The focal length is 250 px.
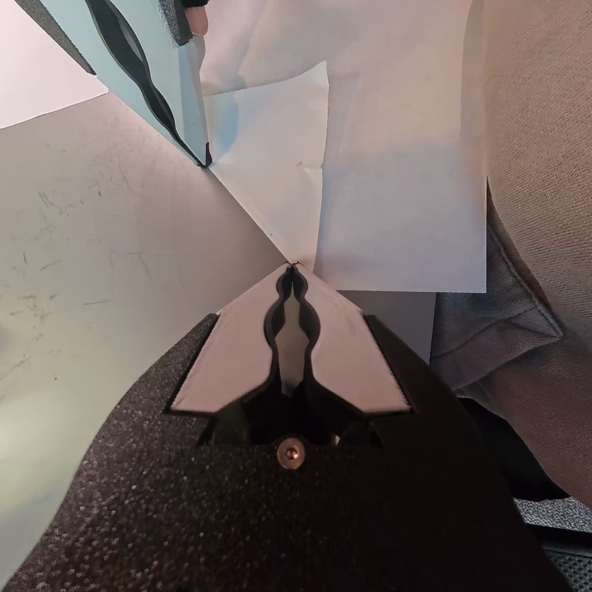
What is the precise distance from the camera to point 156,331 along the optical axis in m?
0.181

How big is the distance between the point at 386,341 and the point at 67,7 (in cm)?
20.7

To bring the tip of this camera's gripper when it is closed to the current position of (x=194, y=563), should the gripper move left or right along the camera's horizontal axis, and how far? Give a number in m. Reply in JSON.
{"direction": "left", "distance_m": 0.016}

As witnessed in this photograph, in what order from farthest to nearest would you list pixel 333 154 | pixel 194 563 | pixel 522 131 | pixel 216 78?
pixel 216 78, pixel 333 154, pixel 522 131, pixel 194 563

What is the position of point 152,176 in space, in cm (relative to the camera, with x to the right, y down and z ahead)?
(-11.3, -9.4, 19.6)

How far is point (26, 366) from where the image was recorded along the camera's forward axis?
220mm

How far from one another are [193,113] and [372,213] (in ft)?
0.402

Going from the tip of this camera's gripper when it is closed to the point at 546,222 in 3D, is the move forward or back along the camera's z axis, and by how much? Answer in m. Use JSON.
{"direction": "back", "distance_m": 0.063}

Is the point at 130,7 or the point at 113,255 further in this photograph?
the point at 113,255

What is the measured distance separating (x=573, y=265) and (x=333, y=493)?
0.356 feet

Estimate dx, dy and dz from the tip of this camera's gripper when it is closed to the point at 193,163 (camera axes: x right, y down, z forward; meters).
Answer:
(-0.076, -0.084, 0.032)

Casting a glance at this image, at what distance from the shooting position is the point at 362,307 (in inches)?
5.50

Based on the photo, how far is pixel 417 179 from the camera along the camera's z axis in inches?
5.39

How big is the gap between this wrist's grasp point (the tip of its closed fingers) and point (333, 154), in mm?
77

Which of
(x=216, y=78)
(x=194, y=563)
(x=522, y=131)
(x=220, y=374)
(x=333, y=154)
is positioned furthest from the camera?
(x=216, y=78)

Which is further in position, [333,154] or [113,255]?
[113,255]

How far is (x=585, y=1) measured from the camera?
0.079 meters

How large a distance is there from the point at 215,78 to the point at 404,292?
20.6cm

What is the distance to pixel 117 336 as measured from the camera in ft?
0.630

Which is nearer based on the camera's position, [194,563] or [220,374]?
[194,563]

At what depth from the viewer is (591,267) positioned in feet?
0.269

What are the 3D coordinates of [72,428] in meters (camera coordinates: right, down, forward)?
(-0.177, 0.105, 0.197)

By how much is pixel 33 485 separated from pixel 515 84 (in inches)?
15.63

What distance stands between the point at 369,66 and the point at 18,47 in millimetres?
387

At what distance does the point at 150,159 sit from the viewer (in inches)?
7.81

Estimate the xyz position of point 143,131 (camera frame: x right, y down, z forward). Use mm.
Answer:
(-125, -135, 203)

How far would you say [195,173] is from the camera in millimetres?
184
